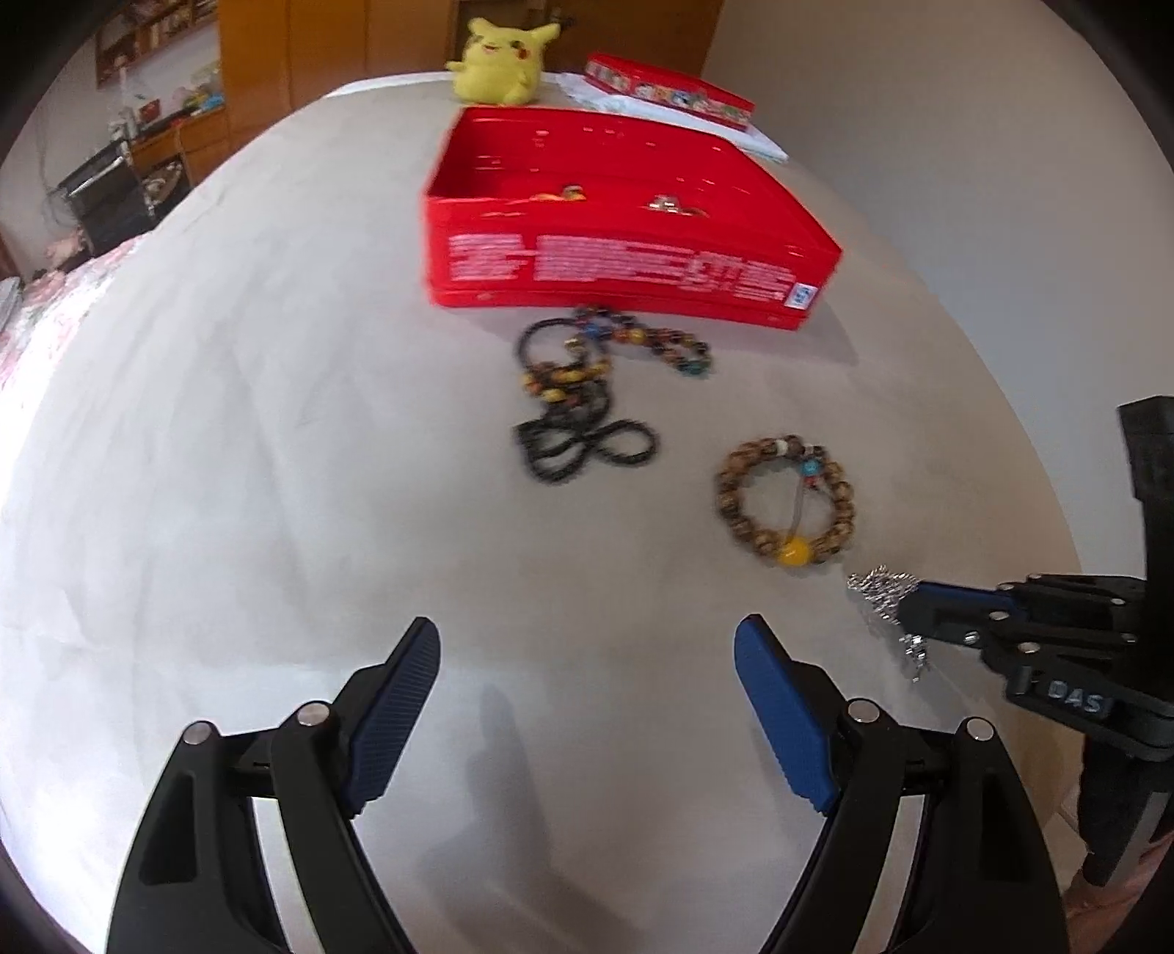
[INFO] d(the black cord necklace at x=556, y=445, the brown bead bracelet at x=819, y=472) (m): 0.132
